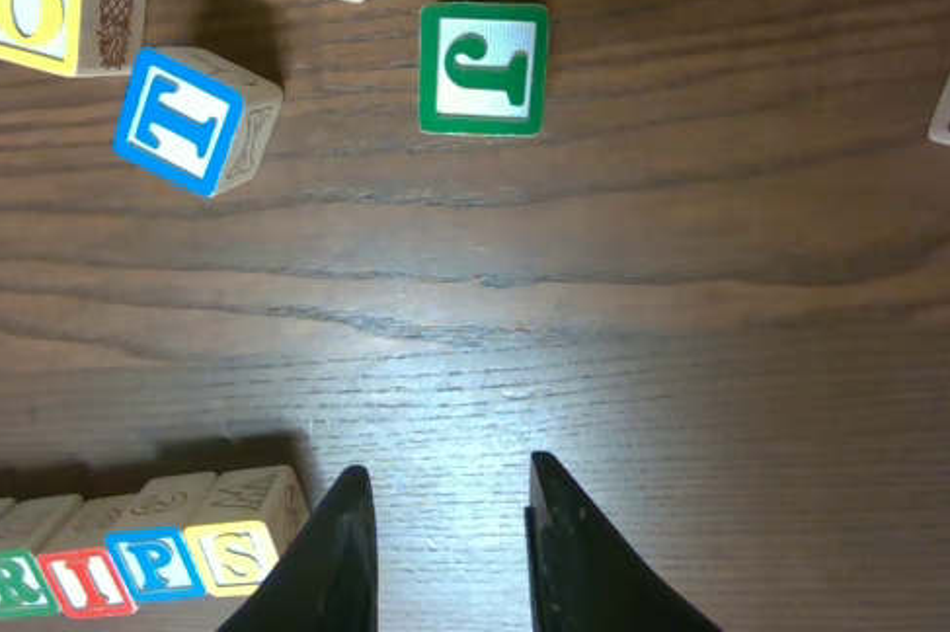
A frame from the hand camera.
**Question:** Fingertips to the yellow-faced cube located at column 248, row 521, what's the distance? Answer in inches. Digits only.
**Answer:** 5.3

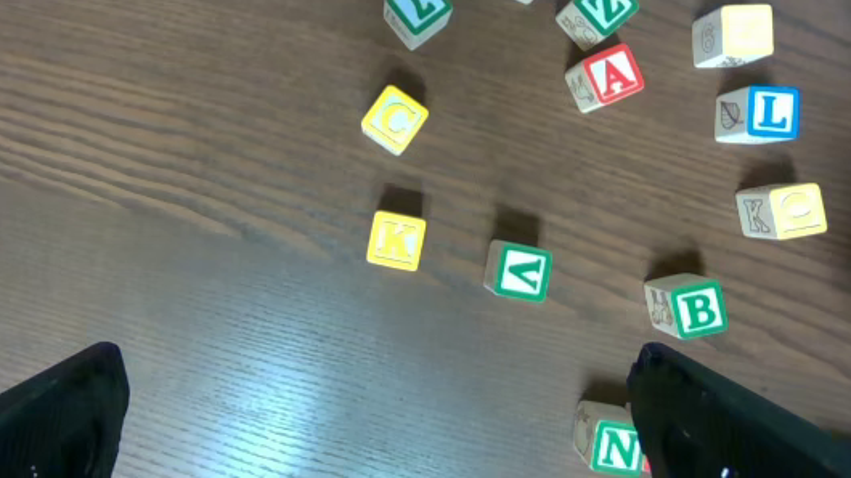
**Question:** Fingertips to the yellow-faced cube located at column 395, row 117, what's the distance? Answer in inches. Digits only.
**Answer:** 8.8

